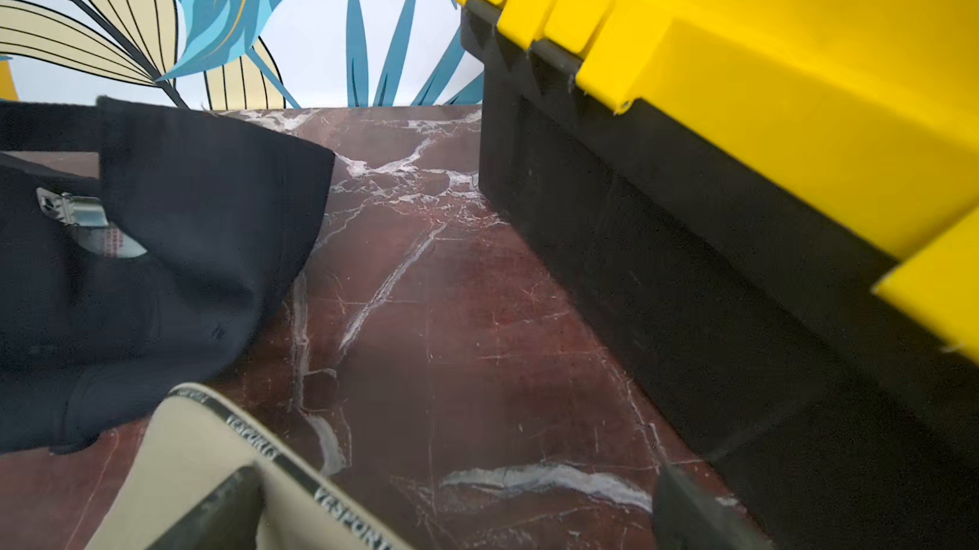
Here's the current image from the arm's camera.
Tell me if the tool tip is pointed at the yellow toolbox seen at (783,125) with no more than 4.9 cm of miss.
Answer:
no
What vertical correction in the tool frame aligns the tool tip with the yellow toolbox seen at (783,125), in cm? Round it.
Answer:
It's 7 cm up.
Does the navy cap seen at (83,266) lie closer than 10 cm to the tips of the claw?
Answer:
no
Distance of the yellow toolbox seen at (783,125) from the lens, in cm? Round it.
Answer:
10 cm from the camera.
